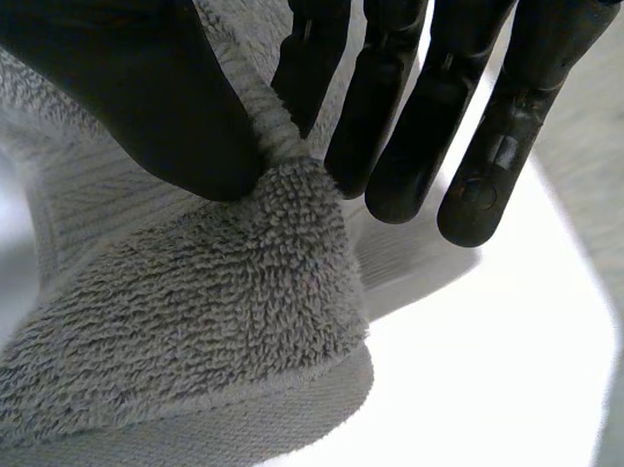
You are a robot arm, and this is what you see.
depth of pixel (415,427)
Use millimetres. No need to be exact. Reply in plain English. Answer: Looks like 247 mm.
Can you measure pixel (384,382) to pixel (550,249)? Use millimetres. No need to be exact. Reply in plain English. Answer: That's roughly 330 mm.
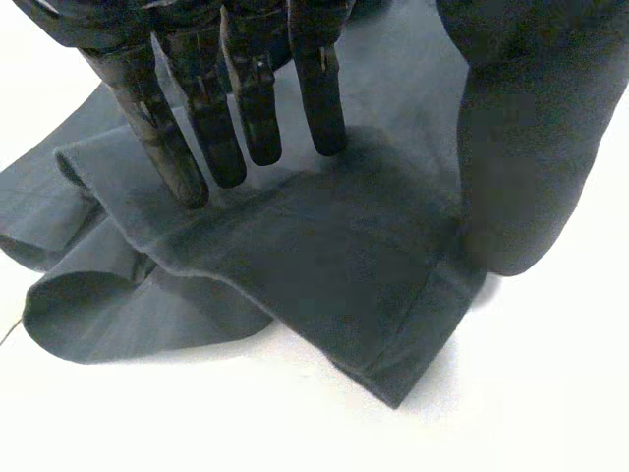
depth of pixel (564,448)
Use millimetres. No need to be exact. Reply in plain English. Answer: Looks like 192 mm.
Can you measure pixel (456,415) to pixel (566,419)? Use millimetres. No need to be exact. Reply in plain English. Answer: That's roughly 54 mm.
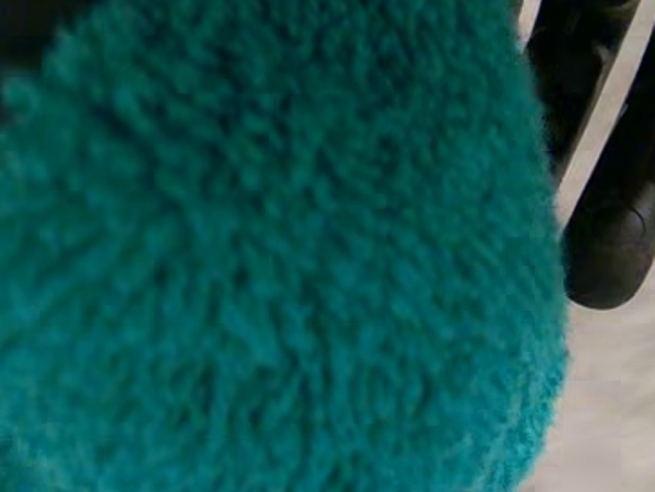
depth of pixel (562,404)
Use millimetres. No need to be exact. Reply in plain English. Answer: Looks like 516 mm.
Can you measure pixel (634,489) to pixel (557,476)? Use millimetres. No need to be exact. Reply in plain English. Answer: That's roughly 55 mm.
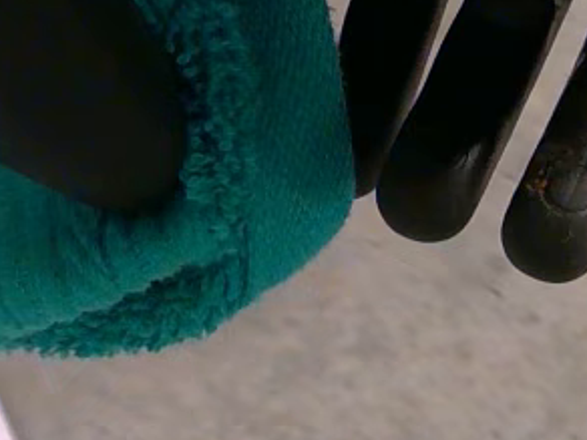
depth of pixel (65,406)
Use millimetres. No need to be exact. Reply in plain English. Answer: Looks like 636 mm.
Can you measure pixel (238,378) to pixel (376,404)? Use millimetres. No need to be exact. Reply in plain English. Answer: That's roughly 109 mm.
